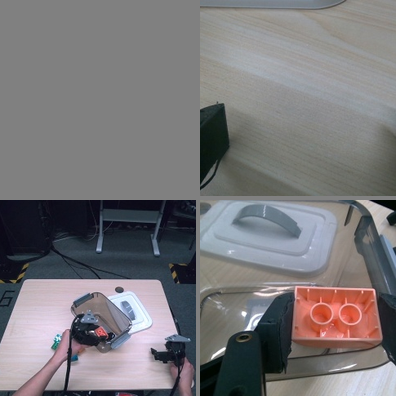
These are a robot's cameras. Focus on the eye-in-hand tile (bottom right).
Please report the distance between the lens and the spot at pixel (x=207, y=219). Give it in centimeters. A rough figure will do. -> 35 centimeters or so.
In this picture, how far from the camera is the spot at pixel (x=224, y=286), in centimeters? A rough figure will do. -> Its depth is about 28 centimeters.
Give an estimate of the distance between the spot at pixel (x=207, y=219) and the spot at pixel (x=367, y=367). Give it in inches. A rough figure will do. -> About 15 inches.
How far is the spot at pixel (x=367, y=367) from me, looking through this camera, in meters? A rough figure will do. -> It's 0.09 meters away.
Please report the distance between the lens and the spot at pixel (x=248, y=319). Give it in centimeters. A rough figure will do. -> 25 centimeters.
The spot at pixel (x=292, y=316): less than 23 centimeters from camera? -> Yes
